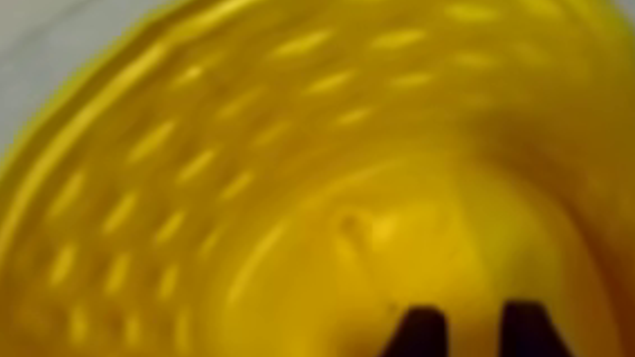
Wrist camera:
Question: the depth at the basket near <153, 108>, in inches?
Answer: 9.0in

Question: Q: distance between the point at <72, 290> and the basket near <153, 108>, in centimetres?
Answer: 5.5cm

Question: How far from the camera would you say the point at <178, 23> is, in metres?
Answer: 0.211m

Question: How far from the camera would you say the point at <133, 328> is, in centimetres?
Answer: 25.1cm

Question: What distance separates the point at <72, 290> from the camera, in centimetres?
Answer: 23.5cm

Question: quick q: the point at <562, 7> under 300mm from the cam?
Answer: yep

